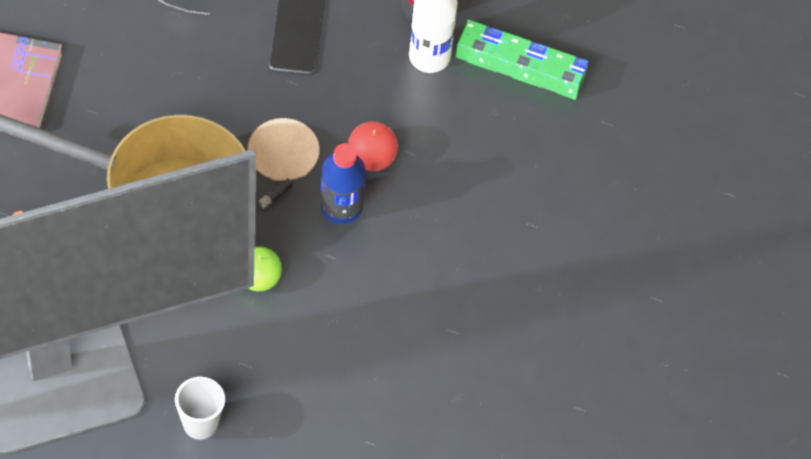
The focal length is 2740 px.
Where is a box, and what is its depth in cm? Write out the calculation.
Location: (521, 59)
Opposite edges: (461, 38), (583, 80)
Size in the image = √((583 - 461)² + (80 - 38)²) = 129 px
Physical size ≈ 18.9 cm
Distance = focal length × physical size / size in the image = 2740 × 18.9 / 129 = 401.4 cm
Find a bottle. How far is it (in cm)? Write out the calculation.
Location: (342, 185)
Opposite edges: (321, 182), (363, 185)
Size in the image = √((363 - 321)² + (185 - 182)²) = 42 px
Physical size ≈ 5.9 cm
Distance = focal length × physical size / size in the image = 2740 × 5.9 / 42 = 384.9 cm
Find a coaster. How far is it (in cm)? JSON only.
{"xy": [284, 149], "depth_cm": 395.0}
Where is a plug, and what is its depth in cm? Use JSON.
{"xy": [275, 192], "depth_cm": 390.4}
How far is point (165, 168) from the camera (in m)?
3.92
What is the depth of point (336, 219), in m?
3.89
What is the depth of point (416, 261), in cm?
387.7
